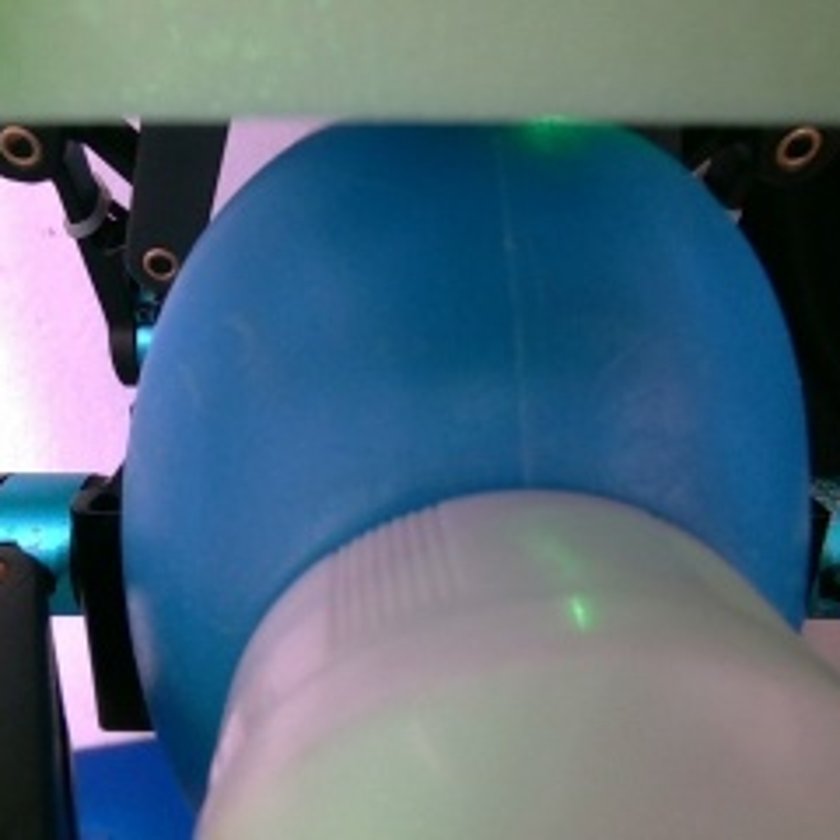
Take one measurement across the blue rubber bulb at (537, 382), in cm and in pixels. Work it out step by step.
Physical size ≈ 7.8 cm
Edges: (126, 505), (777, 311)
Size in pixels = √((777 − 126)² + (505 − 311)²) = 679 px
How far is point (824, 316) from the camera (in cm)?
34.1
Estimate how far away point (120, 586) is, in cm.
10.1
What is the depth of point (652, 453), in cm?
7.8
